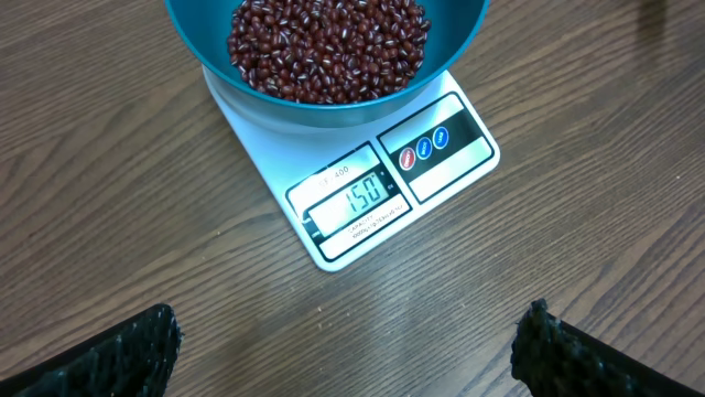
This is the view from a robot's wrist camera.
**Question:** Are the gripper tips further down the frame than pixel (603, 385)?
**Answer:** no

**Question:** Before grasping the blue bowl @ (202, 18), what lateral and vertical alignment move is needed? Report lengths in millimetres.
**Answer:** 85 millimetres left / 76 millimetres up

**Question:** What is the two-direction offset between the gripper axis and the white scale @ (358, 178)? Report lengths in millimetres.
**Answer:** 3 millimetres right / 21 millimetres down

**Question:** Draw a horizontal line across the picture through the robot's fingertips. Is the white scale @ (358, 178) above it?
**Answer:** yes

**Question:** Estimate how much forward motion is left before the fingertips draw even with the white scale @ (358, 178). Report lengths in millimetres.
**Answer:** 153 millimetres

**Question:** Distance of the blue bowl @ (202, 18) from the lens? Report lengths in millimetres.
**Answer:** 200 millimetres

